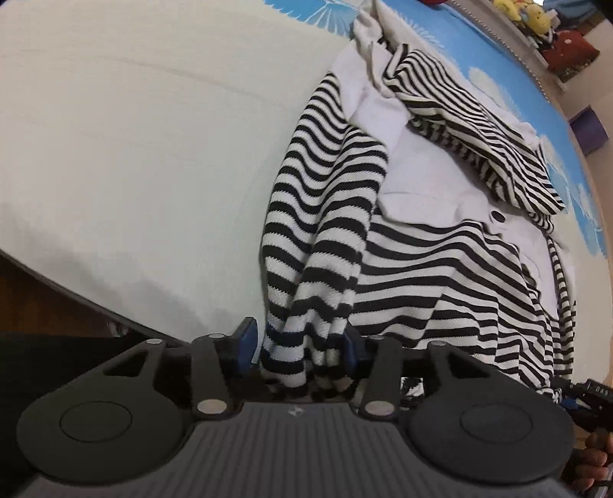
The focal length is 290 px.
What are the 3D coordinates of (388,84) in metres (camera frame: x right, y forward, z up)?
(0.097, 0.258, 0.182)

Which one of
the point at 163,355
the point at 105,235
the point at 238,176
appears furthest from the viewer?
the point at 238,176

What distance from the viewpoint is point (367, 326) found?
186 millimetres

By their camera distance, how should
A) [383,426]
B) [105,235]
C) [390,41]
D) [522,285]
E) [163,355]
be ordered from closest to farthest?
[383,426] < [163,355] < [105,235] < [522,285] < [390,41]

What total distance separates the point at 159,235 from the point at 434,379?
0.542ft

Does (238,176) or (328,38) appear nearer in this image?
(238,176)

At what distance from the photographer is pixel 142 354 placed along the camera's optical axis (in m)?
0.080

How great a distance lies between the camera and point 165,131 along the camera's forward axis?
183mm

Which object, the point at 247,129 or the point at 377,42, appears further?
the point at 377,42

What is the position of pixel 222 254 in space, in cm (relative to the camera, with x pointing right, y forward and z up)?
(-4.8, 17.5, -0.1)

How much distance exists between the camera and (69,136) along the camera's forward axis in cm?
15.5

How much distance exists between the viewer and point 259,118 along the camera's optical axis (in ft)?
0.698

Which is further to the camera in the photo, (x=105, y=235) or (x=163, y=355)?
(x=105, y=235)

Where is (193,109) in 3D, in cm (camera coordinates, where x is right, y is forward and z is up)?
(-8.4, 19.5, 11.4)

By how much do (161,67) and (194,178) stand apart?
129 mm

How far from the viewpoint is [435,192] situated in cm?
23.3

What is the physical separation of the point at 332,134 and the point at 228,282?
0.150 meters

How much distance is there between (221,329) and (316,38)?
0.335 m

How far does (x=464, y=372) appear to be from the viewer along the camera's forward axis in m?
0.072

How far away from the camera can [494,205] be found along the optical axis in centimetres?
29.0

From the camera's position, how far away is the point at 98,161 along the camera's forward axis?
160 millimetres

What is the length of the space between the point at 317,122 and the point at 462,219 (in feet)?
0.520

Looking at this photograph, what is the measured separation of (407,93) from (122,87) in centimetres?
28.0
